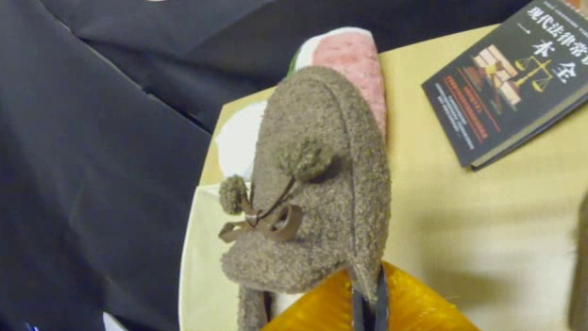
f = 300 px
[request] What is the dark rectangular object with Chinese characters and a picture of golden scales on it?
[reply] It is a book with a dark cover.
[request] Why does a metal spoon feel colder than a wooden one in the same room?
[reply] Metal conducts heat away from your hand faster than wood does.
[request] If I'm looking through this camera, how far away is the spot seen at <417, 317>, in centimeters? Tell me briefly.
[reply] Approximately 8.9 cm.
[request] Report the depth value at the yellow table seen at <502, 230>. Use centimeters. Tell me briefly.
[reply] Approximately 30.0 cm.
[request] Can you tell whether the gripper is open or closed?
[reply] No, it's not clear
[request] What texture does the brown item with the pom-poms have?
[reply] Fuzzy and nubbly, like fleece
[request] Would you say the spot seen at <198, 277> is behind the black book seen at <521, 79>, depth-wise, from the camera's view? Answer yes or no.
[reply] Yes.
